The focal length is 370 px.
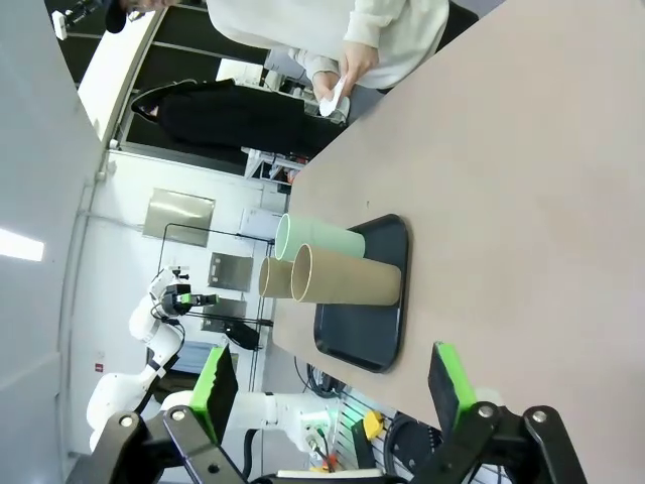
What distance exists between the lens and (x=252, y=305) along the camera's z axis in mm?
4426

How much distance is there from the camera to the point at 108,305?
12.307 ft

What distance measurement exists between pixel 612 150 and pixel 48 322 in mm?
4004

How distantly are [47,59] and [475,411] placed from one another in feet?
10.07

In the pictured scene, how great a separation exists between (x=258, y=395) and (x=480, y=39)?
1.00 meters

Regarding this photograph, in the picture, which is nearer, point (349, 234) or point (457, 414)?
point (457, 414)

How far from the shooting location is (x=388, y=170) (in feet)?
2.17

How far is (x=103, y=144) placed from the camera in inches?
143.28

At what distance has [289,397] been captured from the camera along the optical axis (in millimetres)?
1016

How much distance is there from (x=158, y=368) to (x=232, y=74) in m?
2.94

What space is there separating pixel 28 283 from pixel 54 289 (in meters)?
0.64

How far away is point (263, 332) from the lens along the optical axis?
14.486 feet

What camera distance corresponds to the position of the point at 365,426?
807mm

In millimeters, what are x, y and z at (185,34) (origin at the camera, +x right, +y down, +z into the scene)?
(-1880, -2957, 4084)

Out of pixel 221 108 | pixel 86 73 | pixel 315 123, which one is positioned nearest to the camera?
pixel 221 108

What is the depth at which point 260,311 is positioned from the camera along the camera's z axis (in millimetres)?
4440

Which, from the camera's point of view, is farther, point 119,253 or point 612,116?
point 119,253

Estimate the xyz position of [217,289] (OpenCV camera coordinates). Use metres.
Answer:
(-1.301, 0.449, 4.280)

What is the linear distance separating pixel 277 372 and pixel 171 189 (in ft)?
8.35

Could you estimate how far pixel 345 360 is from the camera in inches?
26.18

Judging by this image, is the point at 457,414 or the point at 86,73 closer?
the point at 457,414

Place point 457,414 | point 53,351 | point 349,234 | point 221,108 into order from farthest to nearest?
point 53,351 > point 221,108 > point 349,234 > point 457,414

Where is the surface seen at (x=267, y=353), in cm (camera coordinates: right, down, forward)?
(-71.5, 126.3, 443.1)
